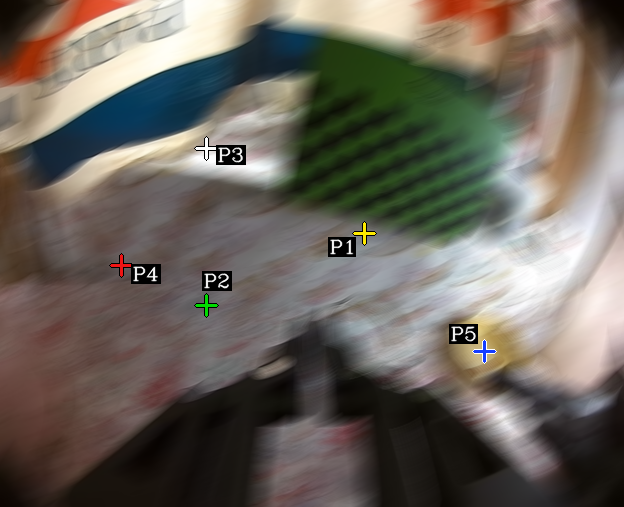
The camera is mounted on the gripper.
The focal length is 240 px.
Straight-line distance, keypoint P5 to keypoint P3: 47.5 cm.
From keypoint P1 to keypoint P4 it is 30.5 cm.
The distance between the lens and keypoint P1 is 22.2 cm.
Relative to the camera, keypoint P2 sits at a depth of 25.0 cm.
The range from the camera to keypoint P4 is 24.6 cm.
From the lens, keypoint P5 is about 27.8 cm away.
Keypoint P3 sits 23.8 cm from the camera.
